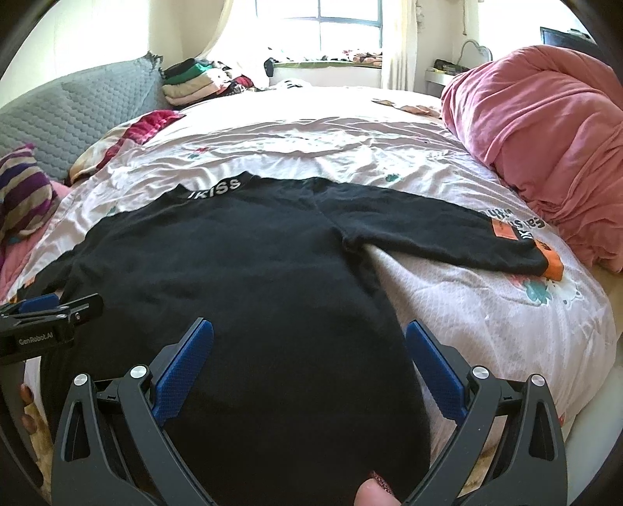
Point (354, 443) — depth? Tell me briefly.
Roughly 121 mm from the viewpoint.
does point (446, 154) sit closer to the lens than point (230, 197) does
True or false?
false
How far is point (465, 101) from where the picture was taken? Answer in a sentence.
Its depth is about 433 mm.
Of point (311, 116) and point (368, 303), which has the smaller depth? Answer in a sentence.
That's point (368, 303).
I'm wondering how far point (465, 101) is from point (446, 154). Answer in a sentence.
It comes to 183 mm.
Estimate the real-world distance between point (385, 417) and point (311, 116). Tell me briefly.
808 mm or so.
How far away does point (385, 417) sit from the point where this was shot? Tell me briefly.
130 mm, roughly.
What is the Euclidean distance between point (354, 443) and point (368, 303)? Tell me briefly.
115 mm
